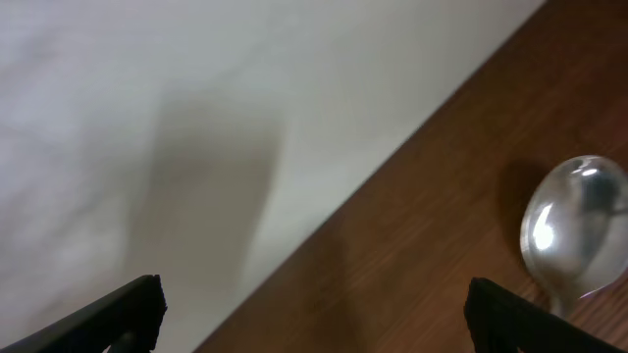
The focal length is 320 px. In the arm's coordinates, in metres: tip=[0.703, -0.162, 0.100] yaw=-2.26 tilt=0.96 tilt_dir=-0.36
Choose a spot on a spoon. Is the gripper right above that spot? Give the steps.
Spoon: at (574, 226)
Going straight down, the gripper lands at: (387, 311)
Error right in the image ≈ 0.099 m
Error up in the image ≈ 0.039 m
Image right, in the arm's axes = (cos(yaw), sin(yaw)) = (cos(-2.26), sin(-2.26)) = (-0.636, -0.772)
Image up, in the arm's axes = (-sin(yaw), cos(yaw)) = (0.772, -0.636)
Move = error right × image right + error up × image up = 0.099 × (-0.636, -0.772) + 0.039 × (0.772, -0.636) = (-0.033, -0.101) m
New position = tip + move = (0.703, -0.162) + (-0.033, -0.101) = (0.670, -0.263) m
Distance to move = √((-0.033)² + (-0.101)²) = 0.106 m
Lined up (within 0.02 m)? 0.106 ≥ 0.02, so no
